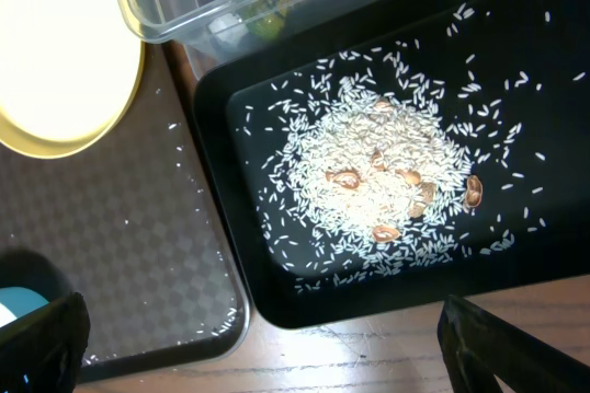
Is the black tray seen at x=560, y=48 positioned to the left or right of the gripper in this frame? right
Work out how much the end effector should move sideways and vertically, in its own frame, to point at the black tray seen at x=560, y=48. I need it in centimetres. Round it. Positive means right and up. [19, 6]
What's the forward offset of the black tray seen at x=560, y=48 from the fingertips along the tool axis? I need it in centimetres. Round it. 17
